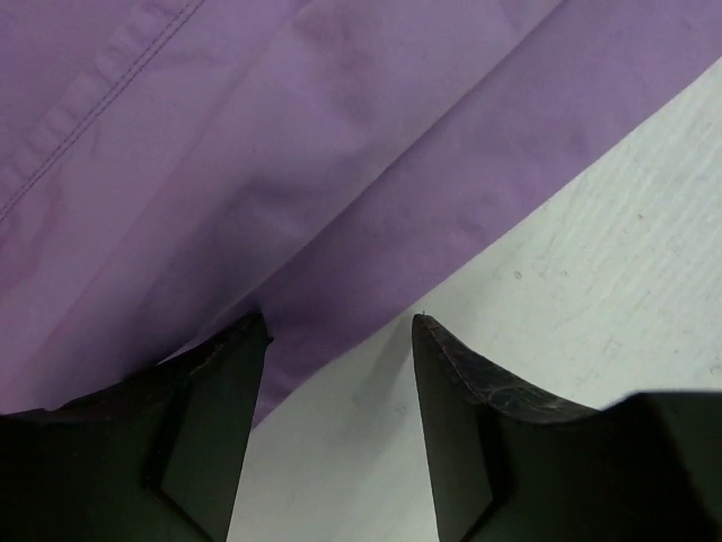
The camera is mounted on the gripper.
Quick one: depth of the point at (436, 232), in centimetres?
Approximately 14.3 centimetres.
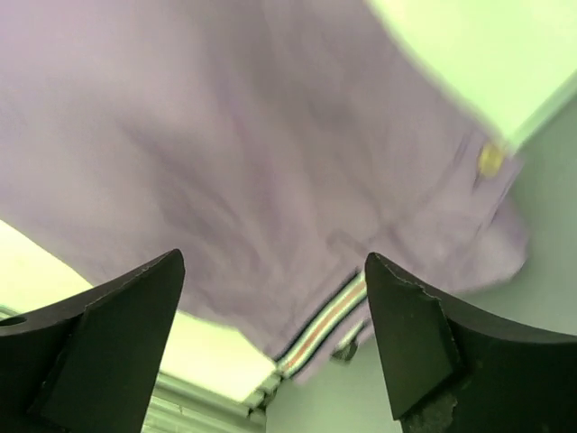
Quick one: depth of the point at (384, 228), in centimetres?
Approximately 25.2 centimetres.
